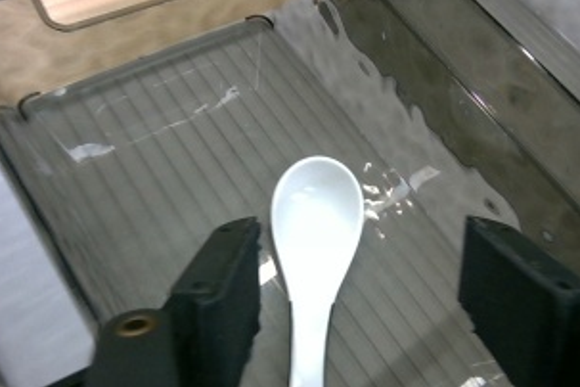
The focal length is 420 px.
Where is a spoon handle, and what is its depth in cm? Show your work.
Pixel: (305, 343)
Edge pixels: (291, 372), (322, 373)
Span in the image = sqrt((322 - 291)**2 + (373 - 372)**2) = 31 px
Actual span ~ 1.2 cm
Distance = focal length * actual span / span in the image = 420 * 1.2 / 31 = 16.3 cm
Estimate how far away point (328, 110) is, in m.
0.240
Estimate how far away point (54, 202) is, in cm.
18.9
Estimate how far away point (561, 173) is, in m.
0.190
